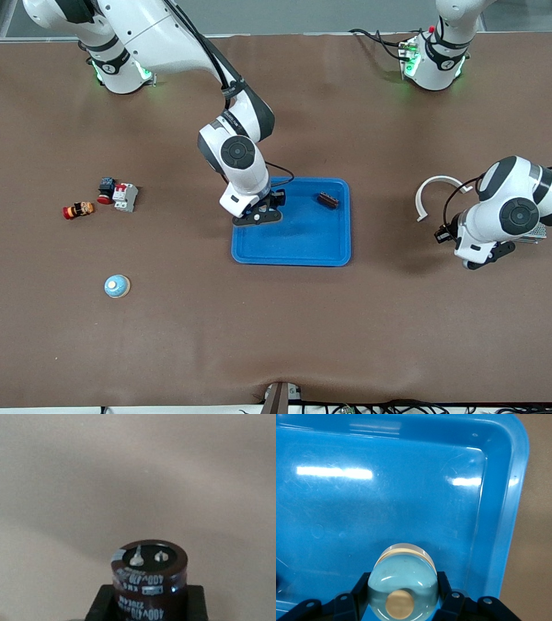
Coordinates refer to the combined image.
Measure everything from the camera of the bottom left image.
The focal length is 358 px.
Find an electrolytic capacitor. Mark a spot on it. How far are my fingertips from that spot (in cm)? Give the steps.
Where the fingertips would meet: at (150, 618), depth ≈ 16.4 cm
Electrolytic capacitor: at (148, 602), depth ≈ 12.8 cm
Ahead = object depth - fingertip depth = 12.8 - 16.4 = -3.6 cm
Right of the fingertips ≈ 0.1 cm
Down from the fingertips ≈ -1.9 cm
Distance = √(ahead² + right² + down²) = √((-3.6)² + 0.1² + (-1.9)²) = 4.1 cm
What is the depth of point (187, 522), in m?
0.192
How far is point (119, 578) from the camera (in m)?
0.131
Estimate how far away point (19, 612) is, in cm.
23.0
